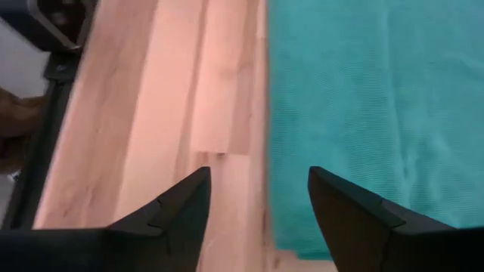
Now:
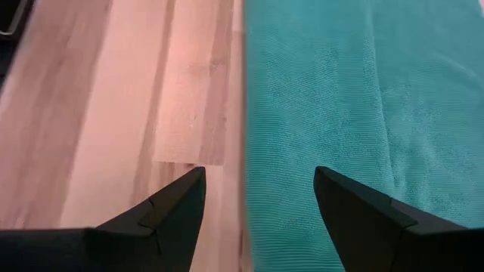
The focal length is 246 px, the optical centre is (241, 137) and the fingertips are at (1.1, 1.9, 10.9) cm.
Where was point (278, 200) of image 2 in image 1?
[293, 188]
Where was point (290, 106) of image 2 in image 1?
[308, 105]
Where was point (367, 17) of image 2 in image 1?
[382, 21]
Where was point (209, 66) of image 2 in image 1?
[237, 69]
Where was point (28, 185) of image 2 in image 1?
[93, 168]
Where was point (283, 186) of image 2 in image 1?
[300, 174]
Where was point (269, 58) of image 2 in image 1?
[289, 63]
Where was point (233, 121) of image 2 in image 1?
[258, 117]
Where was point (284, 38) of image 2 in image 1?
[303, 45]
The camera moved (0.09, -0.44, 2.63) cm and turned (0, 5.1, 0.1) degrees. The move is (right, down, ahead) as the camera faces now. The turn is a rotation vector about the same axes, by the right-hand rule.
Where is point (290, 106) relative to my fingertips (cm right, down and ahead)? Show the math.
Same point in image 1: (308, 105)
Lens distortion: small
Corrected for the turn = (308, 105) rotated by (0, -5.1, -0.1) degrees = (285, 106)
Shift in x = 285 - 290 = -5 px, too small to triangulate
Depth by eye ≈ 17.7 cm
Right of the camera = (x - centre x) * depth / focal length = (290 - 241) * 17.7 / 246 = 3.5 cm
Down from the camera = (y - centre y) * depth / focal length = (106 - 137) * 17.7 / 246 = -2.2 cm
From the fingertips = (right, down, depth) - fingertips = (3.5, -2.2, 17.7) - (1.1, 1.9, 10.9) = (2.4, -4.1, 6.8) cm
Is that point where the fingertips would close? no
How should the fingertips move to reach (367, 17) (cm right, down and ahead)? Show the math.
Same point in image 1: (382, 21)
Lens distortion: small
Corrected for the turn = (382, 21) rotated by (0, -5.1, -0.1) degrees = (354, 26)
Shift in x = 354 - 367 = -13 px
Pixels from centre = 354 - 241 = 113 px
Depth = (focal length * move right - pixels from centre * move ahead) / shift = (246 * 0.09 - 113 * 2.63) / (-13) = (22.14 - 297.19) / (-13) = -275.05 / (-13) = 21.2 cm
Right of the camera ≈ 11.0 cm
Down from the camera ≈ -10.5 cm
From the fingertips = (right, down, depth) - fingertips = (11.0, -10.5, 21.2) - (1.1, 1.9, 10.9) = (9.9, -12.4, 10.3) cm
Is that point where the fingertips would close? no
